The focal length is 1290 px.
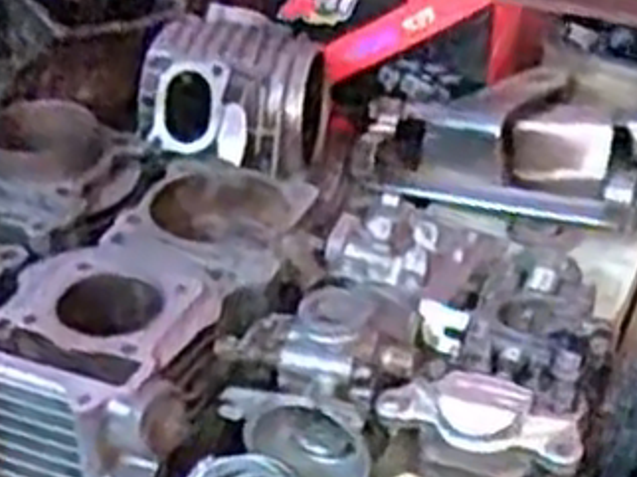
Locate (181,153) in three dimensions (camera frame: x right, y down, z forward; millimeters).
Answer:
(-82, -51, 794)

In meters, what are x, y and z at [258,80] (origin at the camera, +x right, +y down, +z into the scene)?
(-0.036, -0.095, 0.795)

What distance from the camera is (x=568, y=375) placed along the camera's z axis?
600 mm

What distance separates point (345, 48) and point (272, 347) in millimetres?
296

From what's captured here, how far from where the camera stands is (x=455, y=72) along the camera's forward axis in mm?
886

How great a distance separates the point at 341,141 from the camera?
88.5cm

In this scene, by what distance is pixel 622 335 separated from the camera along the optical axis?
2.409 feet

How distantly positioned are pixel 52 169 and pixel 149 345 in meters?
0.197

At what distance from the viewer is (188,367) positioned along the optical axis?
2.008 feet

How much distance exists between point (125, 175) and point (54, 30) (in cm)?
9.5

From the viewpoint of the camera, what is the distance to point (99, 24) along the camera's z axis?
2.784ft

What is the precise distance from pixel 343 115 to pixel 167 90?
0.140 meters

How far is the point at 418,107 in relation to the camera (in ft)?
2.906

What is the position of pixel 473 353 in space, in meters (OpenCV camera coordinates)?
(0.079, 0.058, 0.648)

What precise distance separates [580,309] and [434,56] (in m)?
0.271

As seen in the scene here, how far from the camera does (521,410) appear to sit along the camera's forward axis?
1.888 feet

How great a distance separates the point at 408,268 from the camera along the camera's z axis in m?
0.705
